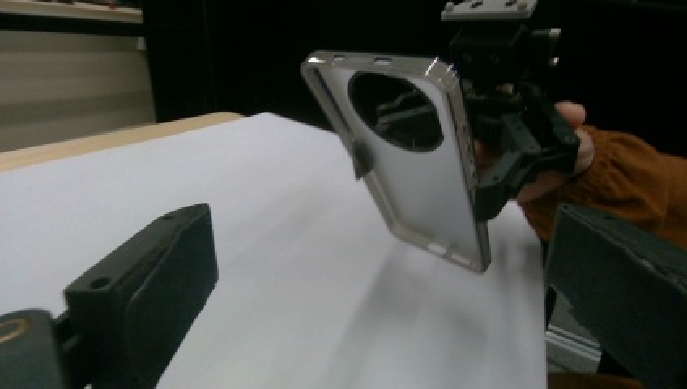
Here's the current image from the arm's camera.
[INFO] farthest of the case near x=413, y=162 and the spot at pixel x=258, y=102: spot at pixel x=258, y=102
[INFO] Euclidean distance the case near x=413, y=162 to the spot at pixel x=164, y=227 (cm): 14.0
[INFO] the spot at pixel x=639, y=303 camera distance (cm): 6.5
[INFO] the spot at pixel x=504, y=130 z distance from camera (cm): 21.5
